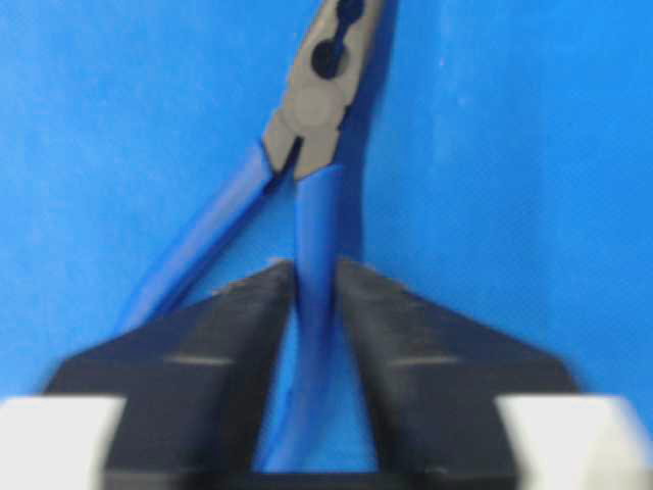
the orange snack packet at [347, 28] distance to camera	orange snack packet not visible
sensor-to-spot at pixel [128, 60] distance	16.5 cm
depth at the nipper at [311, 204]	14.2 cm
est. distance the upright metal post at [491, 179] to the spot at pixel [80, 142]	not visible
